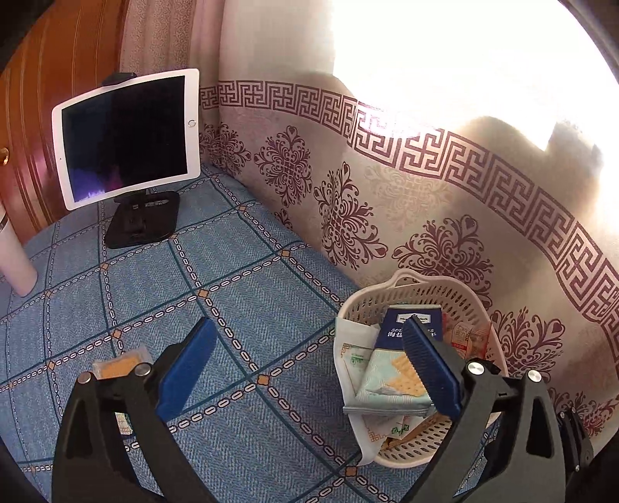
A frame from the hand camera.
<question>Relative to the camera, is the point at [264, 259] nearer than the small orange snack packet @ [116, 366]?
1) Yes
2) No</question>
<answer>2</answer>
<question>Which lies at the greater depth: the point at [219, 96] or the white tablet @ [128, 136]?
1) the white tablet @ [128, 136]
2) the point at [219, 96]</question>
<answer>2</answer>
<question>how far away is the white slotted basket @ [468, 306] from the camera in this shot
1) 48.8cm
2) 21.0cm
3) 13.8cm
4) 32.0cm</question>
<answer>2</answer>
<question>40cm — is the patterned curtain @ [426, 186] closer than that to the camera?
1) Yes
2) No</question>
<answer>1</answer>
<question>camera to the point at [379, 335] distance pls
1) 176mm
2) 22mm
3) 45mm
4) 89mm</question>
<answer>1</answer>
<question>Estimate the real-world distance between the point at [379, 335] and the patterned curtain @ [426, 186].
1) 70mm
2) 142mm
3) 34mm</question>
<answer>2</answer>
